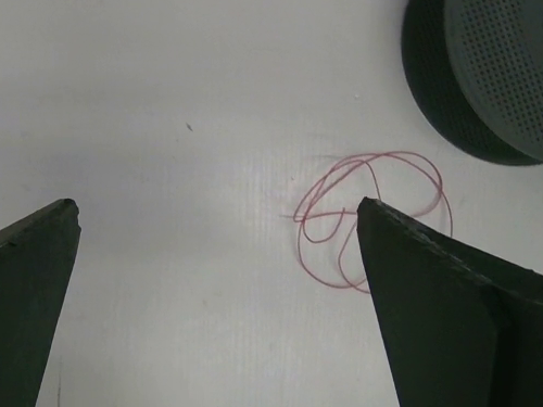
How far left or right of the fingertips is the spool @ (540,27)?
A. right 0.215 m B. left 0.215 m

A. right 0.215 m

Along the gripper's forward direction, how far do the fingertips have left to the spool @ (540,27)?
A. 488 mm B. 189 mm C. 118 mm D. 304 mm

B. 189 mm

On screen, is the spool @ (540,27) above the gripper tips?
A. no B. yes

B. yes

